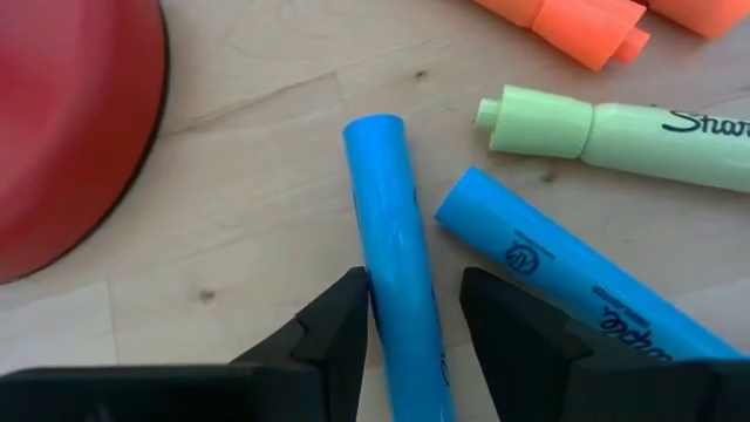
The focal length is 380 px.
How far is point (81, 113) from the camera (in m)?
0.115
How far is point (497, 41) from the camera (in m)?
0.123
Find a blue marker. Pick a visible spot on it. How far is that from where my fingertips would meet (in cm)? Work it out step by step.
Where the fingertips would meet: pixel (413, 281), depth ≈ 11.0 cm
Blue marker: pixel (393, 235), depth ≈ 10.1 cm
Forward = object depth − fingertip depth = 10.1 − 11.0 = -0.9 cm
Right of the fingertips ≈ -0.6 cm
Down from the fingertips ≈ -1.4 cm
Distance = √(forward² + right² + down²) = √((-0.9)² + (-0.6)² + (-1.4)²) = 1.8 cm
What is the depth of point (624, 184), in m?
0.112
